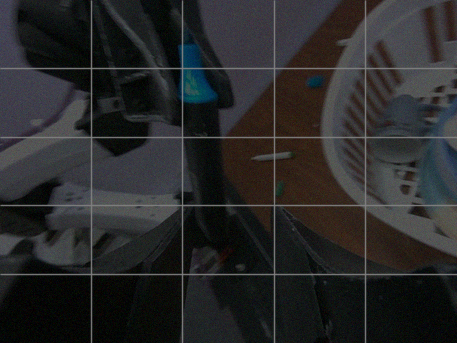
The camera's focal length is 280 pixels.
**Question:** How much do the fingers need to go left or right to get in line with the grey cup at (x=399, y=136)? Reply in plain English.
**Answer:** 0.226 m to the right, approximately.

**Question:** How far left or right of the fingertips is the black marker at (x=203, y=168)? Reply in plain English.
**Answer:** For the black marker at (x=203, y=168): 0.012 m to the left.

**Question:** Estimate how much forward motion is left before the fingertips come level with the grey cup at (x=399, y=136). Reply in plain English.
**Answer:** It's 0.202 m.

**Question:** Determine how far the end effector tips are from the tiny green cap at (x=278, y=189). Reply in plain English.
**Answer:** Estimated at 0.421 m.

